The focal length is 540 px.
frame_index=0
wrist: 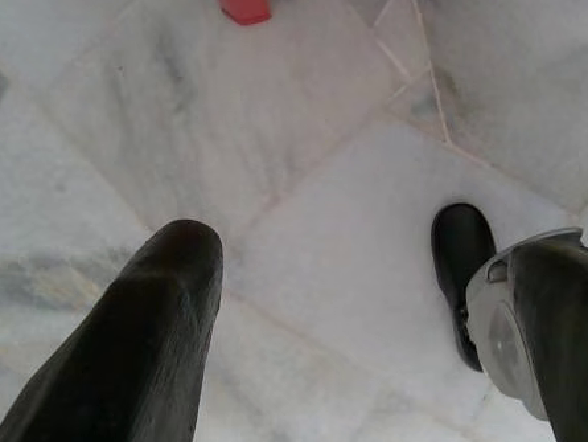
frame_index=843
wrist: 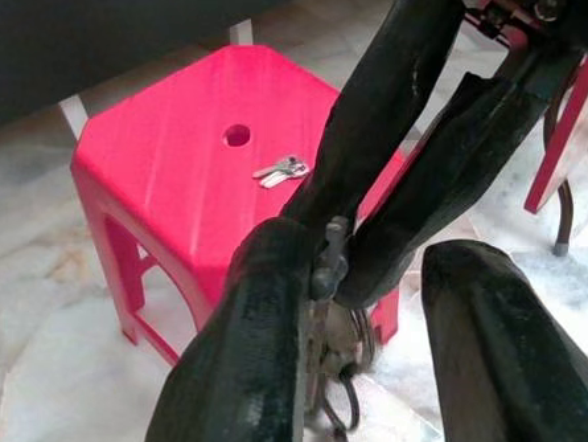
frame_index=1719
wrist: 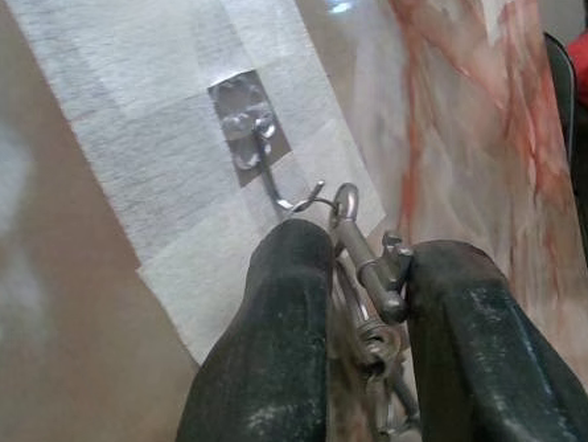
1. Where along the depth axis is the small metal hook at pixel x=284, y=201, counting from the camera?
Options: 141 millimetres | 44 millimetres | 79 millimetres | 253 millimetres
141 millimetres
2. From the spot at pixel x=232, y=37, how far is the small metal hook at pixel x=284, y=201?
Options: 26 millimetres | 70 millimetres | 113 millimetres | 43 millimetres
43 millimetres
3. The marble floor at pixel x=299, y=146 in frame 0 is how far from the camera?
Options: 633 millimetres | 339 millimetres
633 millimetres
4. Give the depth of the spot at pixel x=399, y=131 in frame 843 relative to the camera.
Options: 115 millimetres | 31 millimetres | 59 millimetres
115 millimetres
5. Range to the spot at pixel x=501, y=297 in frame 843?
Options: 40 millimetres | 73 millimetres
73 millimetres
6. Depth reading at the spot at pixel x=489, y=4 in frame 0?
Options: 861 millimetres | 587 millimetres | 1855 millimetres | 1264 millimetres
587 millimetres
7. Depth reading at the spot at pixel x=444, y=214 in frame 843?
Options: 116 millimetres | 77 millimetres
116 millimetres
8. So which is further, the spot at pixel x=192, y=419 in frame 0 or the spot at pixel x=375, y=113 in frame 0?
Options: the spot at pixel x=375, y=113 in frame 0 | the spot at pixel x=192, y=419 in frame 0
the spot at pixel x=375, y=113 in frame 0
